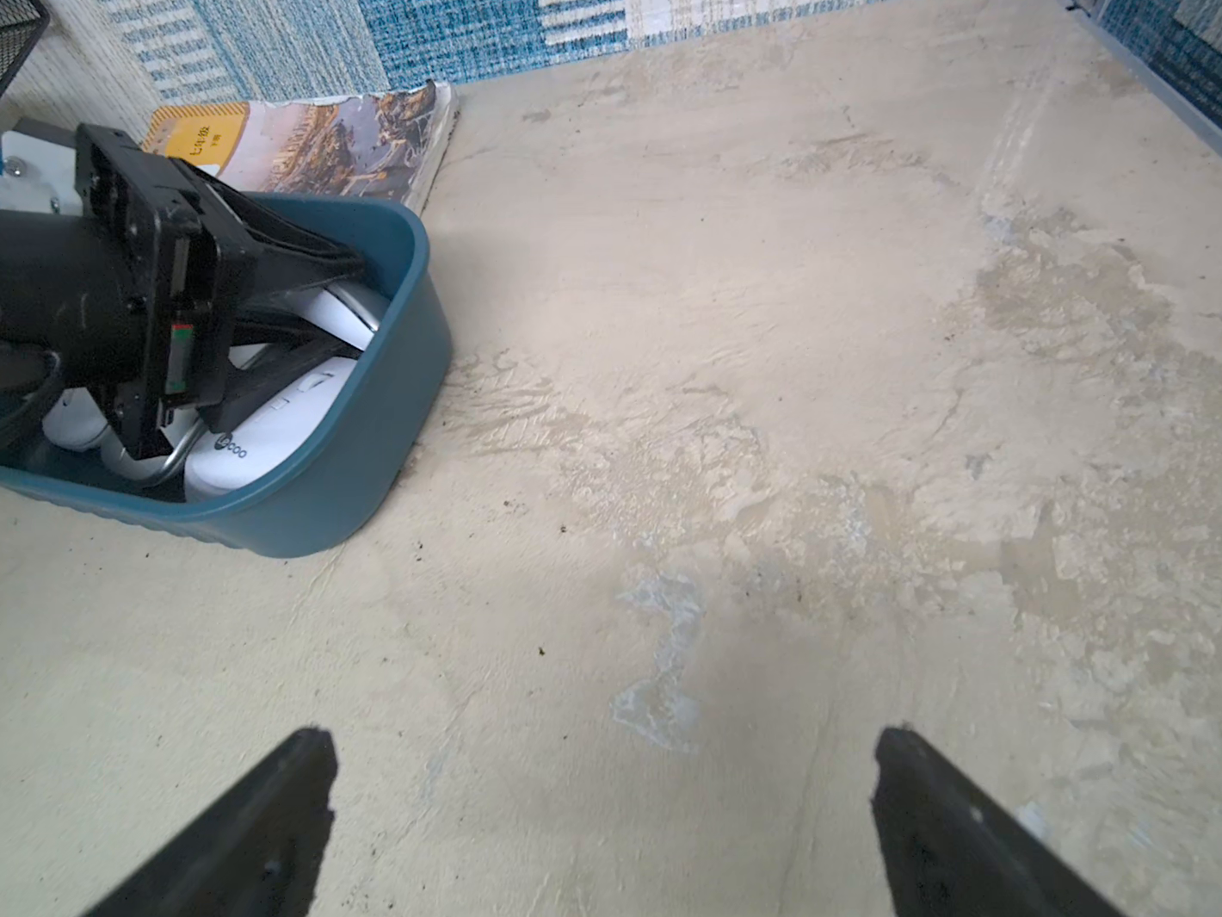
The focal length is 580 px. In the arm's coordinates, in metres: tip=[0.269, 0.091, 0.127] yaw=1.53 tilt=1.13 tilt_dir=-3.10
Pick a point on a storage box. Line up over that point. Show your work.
Storage box: at (340, 498)
Where the gripper would land: (664, 843)
Offset right in the image ≈ -0.126 m
Offset up in the image ≈ 0.110 m
Image right, in the arm's axes = (cos(yaw), sin(yaw)) = (cos(1.53), sin(1.53)) = (0.041, 0.999)
Image up, in the arm's axes = (-sin(yaw), cos(yaw)) = (-0.999, 0.041)
Move = offset right × image right + offset up × image up = -0.126 × (0.041, 0.999) + 0.110 × (-0.999, 0.041) = (-0.115, -0.121) m
Goal = tip + move = (0.269, 0.091) + (-0.115, -0.121) = (0.154, -0.030) m
Length of the move = √((-0.115)² + (-0.121)²) = 0.167 m
Lined up before the move (within 0.02 m)? 0.167 ≥ 0.02, so no
